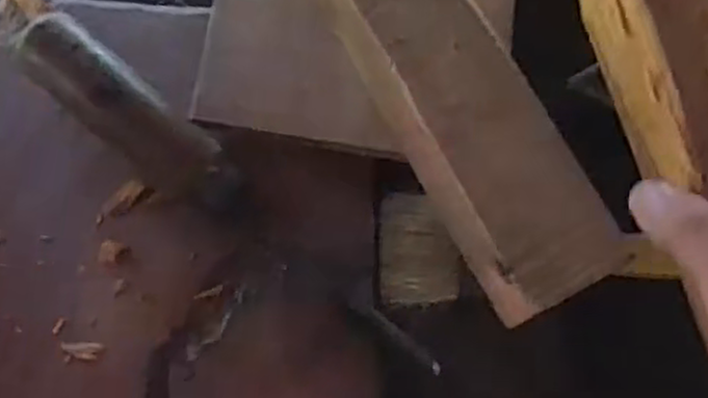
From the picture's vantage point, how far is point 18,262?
335 millimetres

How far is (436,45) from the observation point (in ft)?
1.04

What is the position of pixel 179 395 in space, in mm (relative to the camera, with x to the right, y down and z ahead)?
(-71, 80, 320)

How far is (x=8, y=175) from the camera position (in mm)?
346

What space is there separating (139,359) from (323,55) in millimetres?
156

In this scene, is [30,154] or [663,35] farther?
[30,154]

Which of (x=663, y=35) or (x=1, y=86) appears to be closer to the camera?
(x=663, y=35)

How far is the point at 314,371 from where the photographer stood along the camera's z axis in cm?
32.0

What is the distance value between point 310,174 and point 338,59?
0.184 ft

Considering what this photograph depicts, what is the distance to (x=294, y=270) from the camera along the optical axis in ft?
1.10

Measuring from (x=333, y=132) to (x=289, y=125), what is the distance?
0.066 ft

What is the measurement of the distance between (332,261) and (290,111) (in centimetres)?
7.2

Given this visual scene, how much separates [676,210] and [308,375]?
15.3cm

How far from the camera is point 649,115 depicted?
0.960 feet

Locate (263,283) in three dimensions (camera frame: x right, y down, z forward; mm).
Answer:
(-39, 36, 335)

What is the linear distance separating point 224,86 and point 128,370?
13.1 cm

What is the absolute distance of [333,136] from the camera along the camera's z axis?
35.3 cm

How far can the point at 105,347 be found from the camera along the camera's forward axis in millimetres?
325

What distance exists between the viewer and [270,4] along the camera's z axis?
0.37m

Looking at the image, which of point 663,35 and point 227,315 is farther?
point 227,315

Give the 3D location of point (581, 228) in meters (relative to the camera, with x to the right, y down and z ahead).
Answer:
(0.085, 0.011, 0.298)
